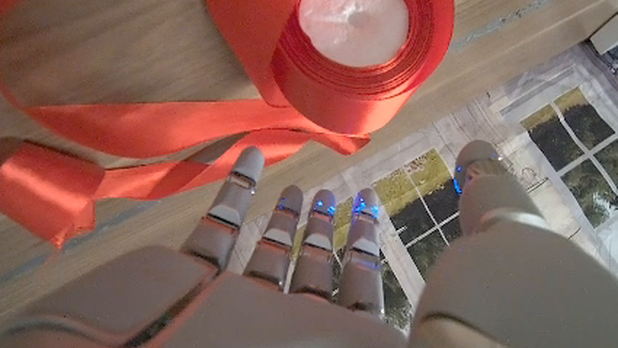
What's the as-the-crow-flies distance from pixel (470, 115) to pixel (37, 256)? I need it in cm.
69.2
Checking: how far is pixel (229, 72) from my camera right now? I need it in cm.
23.7
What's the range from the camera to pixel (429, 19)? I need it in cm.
17.4
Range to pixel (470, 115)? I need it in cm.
64.9
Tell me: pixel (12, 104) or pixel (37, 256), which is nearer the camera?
pixel (12, 104)
